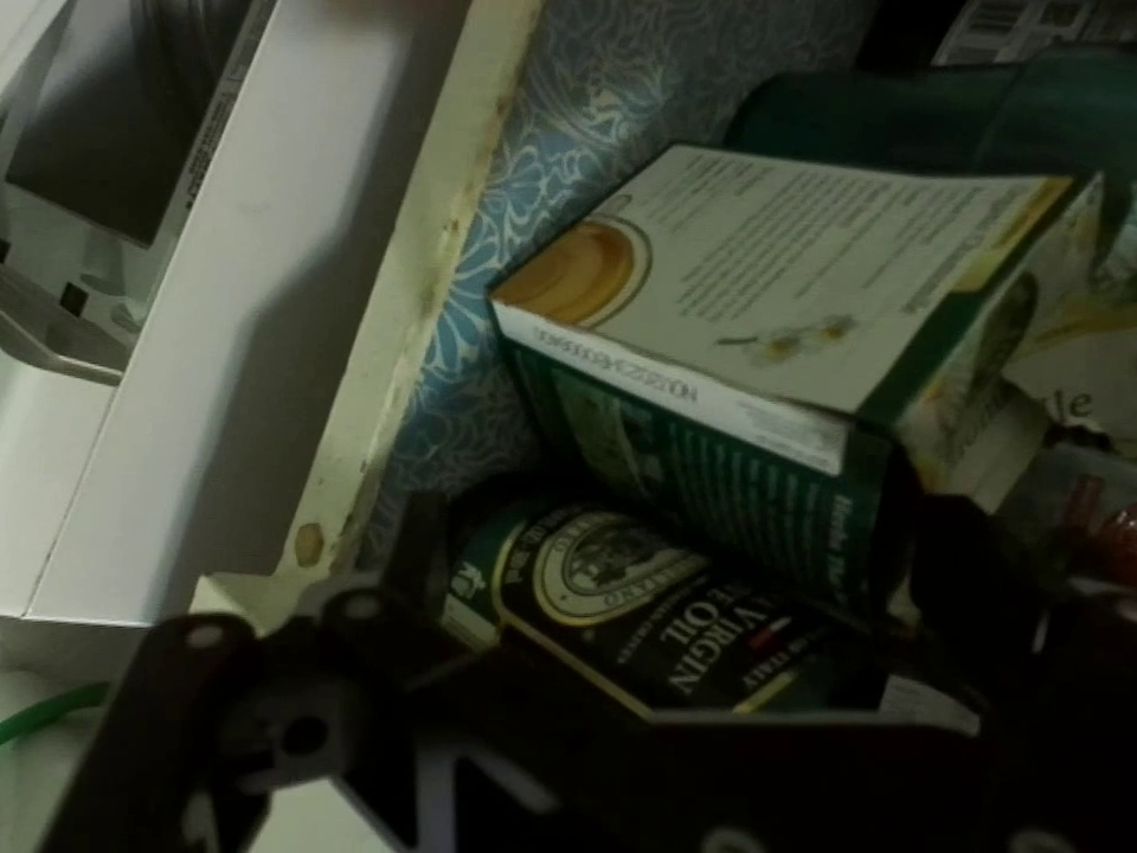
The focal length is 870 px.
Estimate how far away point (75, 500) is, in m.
0.268
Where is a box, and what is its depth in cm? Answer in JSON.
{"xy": [762, 327], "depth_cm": 17.5}
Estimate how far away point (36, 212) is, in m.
0.371
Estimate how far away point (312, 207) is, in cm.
28.9
